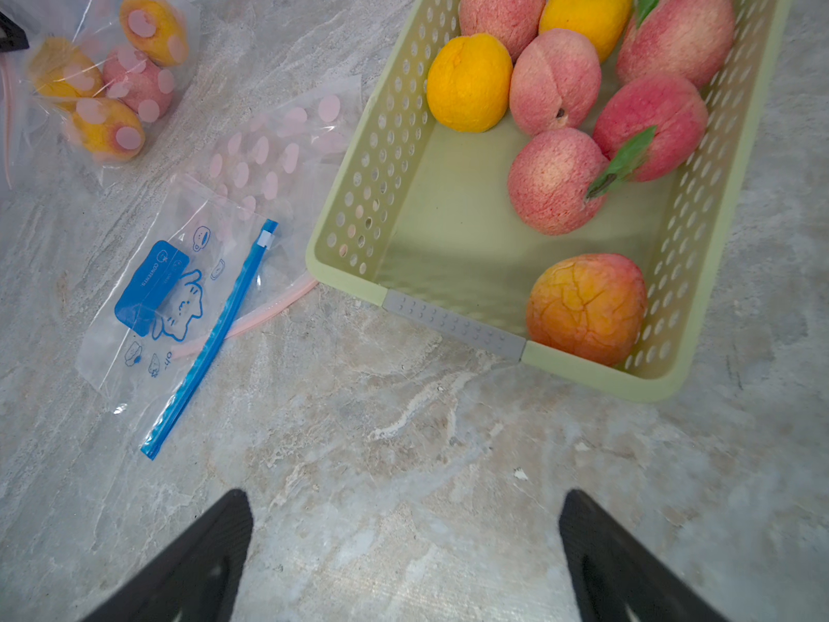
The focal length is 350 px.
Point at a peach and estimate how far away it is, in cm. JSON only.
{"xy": [556, 70], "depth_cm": 23.8}
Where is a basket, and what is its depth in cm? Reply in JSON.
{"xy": [422, 242], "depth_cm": 29.9}
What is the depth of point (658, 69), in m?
0.237
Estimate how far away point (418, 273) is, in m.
0.293
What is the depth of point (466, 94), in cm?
26.3
